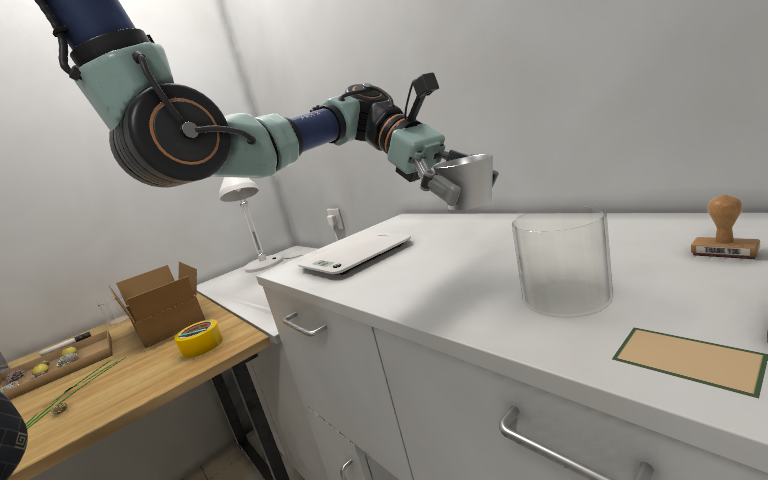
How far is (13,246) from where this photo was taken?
1.215 metres

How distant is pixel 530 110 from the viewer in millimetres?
773

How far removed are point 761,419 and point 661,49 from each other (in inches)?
22.46

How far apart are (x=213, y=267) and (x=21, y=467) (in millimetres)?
993

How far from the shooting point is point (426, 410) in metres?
0.537

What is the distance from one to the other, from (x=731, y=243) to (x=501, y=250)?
302mm

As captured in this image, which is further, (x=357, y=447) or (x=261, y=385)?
(x=261, y=385)

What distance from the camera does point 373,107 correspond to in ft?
1.857

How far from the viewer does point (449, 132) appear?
0.942 metres

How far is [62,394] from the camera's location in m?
0.908

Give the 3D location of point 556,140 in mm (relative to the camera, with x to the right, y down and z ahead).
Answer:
(350, -202, 755)

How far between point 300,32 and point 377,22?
1.267 feet

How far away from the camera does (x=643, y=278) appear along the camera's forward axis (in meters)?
0.462

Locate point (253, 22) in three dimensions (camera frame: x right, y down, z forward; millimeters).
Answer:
(-506, -843, 1444)

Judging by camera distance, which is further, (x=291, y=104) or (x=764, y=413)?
(x=291, y=104)

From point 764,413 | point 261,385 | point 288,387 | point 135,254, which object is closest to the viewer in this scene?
point 764,413

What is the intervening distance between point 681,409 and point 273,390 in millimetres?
1167

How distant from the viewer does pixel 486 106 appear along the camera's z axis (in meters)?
0.843

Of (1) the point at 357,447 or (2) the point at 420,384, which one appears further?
(1) the point at 357,447

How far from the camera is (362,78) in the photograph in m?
1.107

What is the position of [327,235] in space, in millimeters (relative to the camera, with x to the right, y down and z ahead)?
(-241, -19, 1590)

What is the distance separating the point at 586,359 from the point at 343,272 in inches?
18.73

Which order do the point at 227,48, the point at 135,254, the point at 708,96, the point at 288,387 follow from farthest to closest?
the point at 227,48 → the point at 135,254 → the point at 288,387 → the point at 708,96
